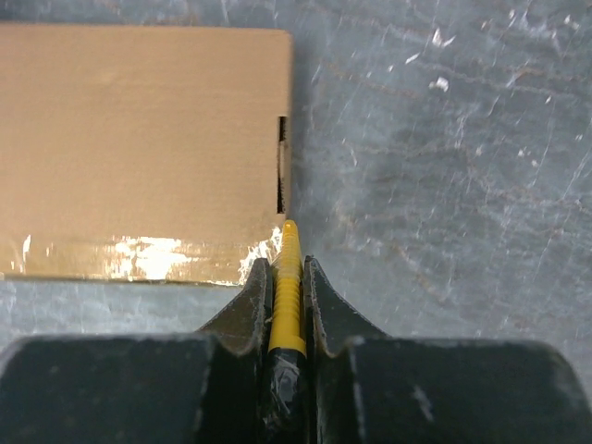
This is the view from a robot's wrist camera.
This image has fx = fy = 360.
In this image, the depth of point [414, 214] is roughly 8.9 inches.
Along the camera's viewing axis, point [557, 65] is 8.1 inches out.
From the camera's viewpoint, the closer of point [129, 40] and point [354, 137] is point [129, 40].
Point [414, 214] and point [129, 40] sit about 7.3 inches from each other.
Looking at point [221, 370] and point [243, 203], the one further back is point [243, 203].
